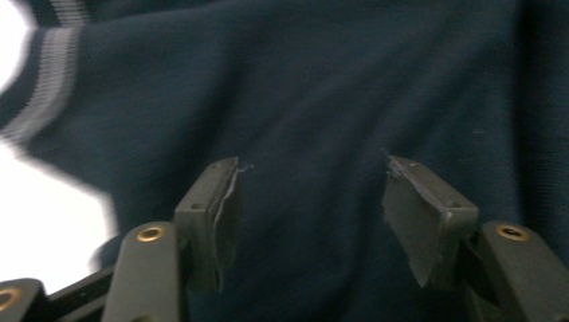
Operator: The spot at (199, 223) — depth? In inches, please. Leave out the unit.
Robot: 2.8
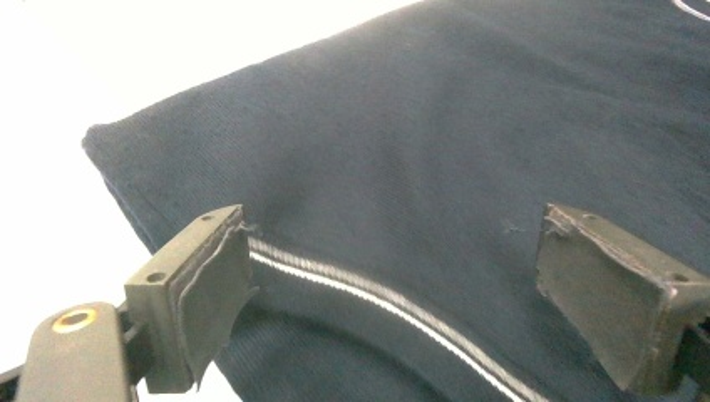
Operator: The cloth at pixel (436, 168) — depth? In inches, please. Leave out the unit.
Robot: 7.5
